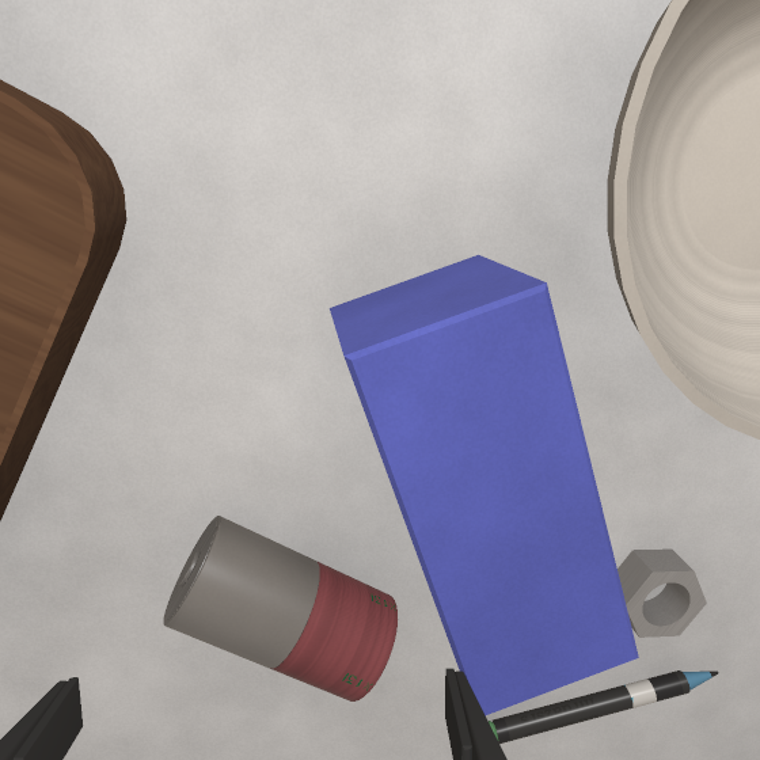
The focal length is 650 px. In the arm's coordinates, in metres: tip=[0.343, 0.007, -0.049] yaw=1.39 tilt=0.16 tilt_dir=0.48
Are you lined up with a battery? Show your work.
Battery: at (284, 611)
Where the gripper would land: (267, 642)
Gap right in the picture ≈ 0.005 m
Gap up in the picture ≈ 0.008 m
Picture right, in the arm's axes = (cos(yaw), sin(yaw)) = (cos(1.39), sin(1.39)) = (0.180, 0.984)
Picture up, in the arm's axes = (-sin(yaw), cos(yaw)) = (-0.984, 0.180)
Move = gap right × picture right + gap up × picture up = 0.005 × (0.180, 0.984) + 0.008 × (-0.984, 0.180) = (-0.007, 0.006) m
Target = tip + move = (0.343, 0.007) + (-0.007, 0.006) = (0.336, 0.013) m
Length of the move = √((-0.007)² + 0.006²) = 0.009 m
Lined up (within 0.02 m)? 0.009 < 0.02, so yes
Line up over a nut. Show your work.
Nut: at (668, 601)
Where the gripper would land: (267, 642)
Gap right in the picture ≈ 0.137 m
Gap up in the picture ≈ -0.021 m, after correcting for the viewing angle (in raw pixels, the point is above the landing spot)
Picture right, in the arm's axes = (cos(yaw), sin(yaw)) = (cos(1.39), sin(1.39)) = (0.180, 0.984)
Picture up, in the arm's axes = (-sin(yaw), cos(yaw)) = (-0.984, 0.180)
Move = gap right × picture right + gap up × picture up = 0.137 × (0.180, 0.984) + (-0.021) × (-0.984, 0.180) = (0.045, 0.131) m
Target = tip + move = (0.343, 0.007) + (0.045, 0.131) = (0.388, 0.138) m
Length of the move = √(0.045² + 0.131²) = 0.139 m
Lined up to begin with (within 0.02 m)? 0.139 ≥ 0.02, so no
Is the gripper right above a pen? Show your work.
Pen: at (597, 705)
Where the gripper would land: (267, 642)
Gap right in the picture ≈ 0.115 m
Gap up in the picture ≈ -0.060 m
Picture right, in the arm's axes = (cos(yaw), sin(yaw)) = (cos(1.39), sin(1.39)) = (0.180, 0.984)
Picture up, in the arm's axes = (-sin(yaw), cos(yaw)) = (-0.984, 0.180)
Move = gap right × picture right + gap up × picture up = 0.115 × (0.180, 0.984) + (-0.060) × (-0.984, 0.180) = (0.080, 0.102) m
Target = tip + move = (0.343, 0.007) + (0.080, 0.102) = (0.423, 0.109) m
Length of the move = √(0.080² + 0.102²) = 0.130 m
Lined up (within 0.02 m)? 0.130 ≥ 0.02, so no
